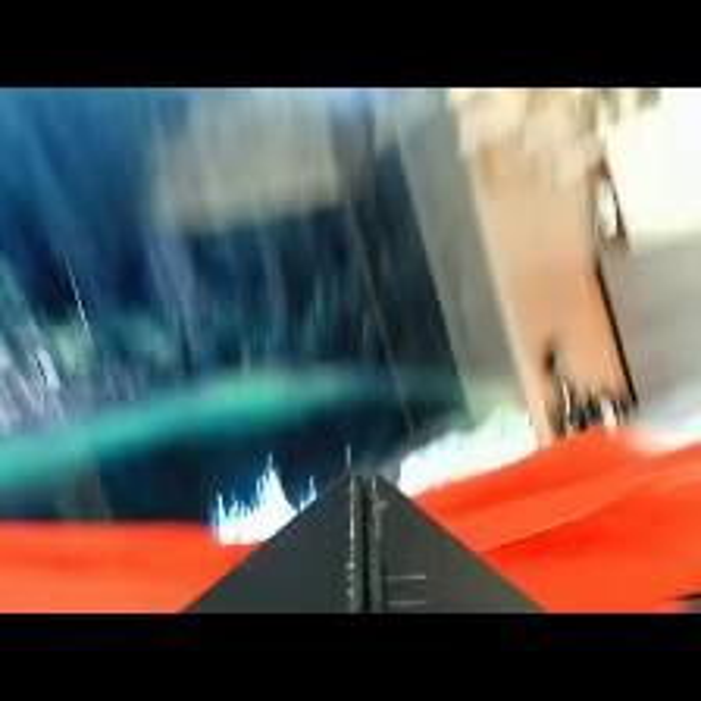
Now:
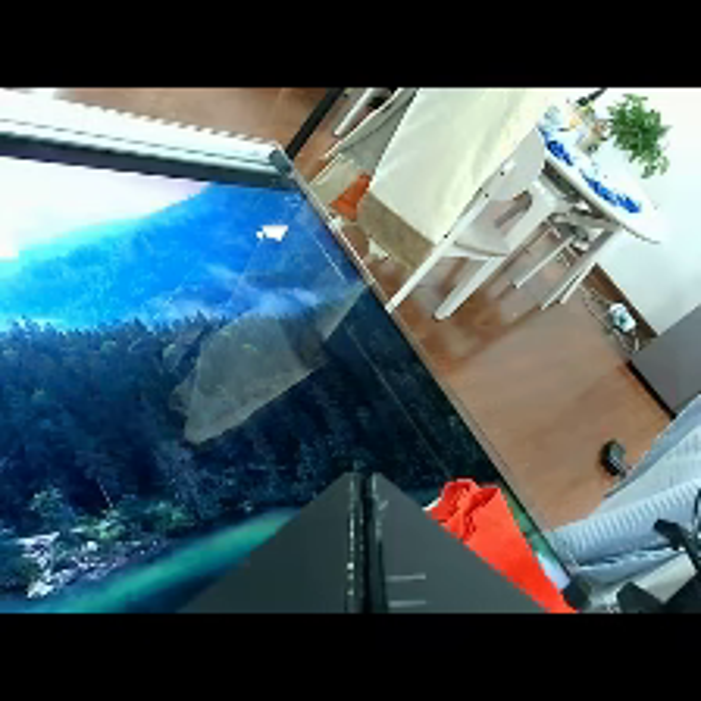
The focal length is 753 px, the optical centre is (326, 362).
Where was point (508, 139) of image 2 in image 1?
out of view
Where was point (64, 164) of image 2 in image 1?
out of view
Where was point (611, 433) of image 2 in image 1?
[558, 337]
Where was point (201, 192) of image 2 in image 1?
out of view
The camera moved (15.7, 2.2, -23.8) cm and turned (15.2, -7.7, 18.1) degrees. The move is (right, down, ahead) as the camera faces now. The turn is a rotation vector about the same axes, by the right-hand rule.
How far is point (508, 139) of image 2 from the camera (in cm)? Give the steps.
Same point in image 1: out of view, so can't triangulate
Depth by eye ~ 112.0 cm
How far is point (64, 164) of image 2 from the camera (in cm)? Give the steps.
Same point in image 1: out of view, so can't triangulate
Depth by eye ~ 96.6 cm
